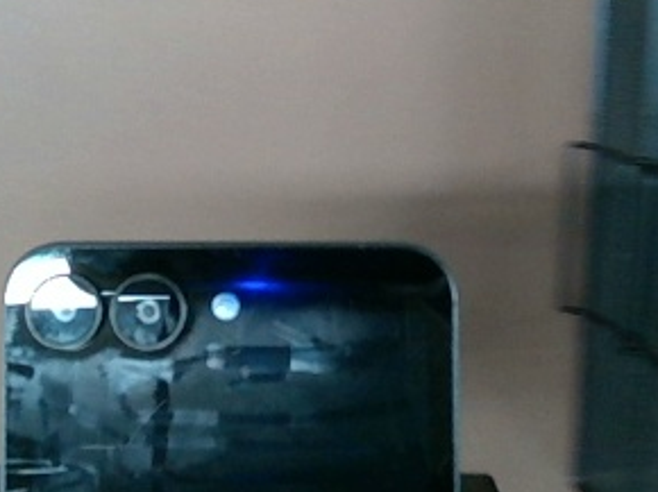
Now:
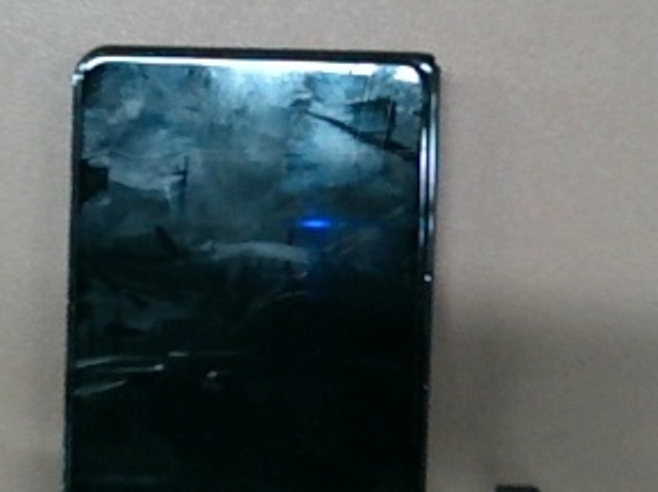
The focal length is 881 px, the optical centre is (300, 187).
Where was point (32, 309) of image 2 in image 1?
out of view
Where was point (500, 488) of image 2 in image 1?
on the gripper
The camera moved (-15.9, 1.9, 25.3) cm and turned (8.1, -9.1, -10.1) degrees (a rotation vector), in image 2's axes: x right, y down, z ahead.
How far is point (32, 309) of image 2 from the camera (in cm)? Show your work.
Same point in image 1: out of view, so can't triangulate
Estimated depth ≈ 18.3 cm
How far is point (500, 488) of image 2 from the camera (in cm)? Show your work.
Same point in image 1: it moves with the camera, so can't triangulate
Estimated depth ≈ 14.5 cm
